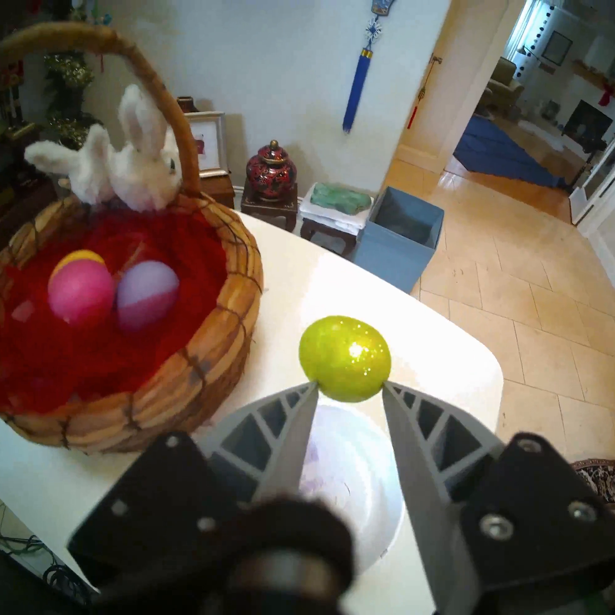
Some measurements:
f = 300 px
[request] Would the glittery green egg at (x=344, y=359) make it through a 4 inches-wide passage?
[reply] Yes.
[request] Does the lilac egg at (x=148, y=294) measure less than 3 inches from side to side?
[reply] Yes.
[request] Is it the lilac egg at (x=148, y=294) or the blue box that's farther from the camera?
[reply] The blue box.
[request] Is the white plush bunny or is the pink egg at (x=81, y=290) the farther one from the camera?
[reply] The white plush bunny.
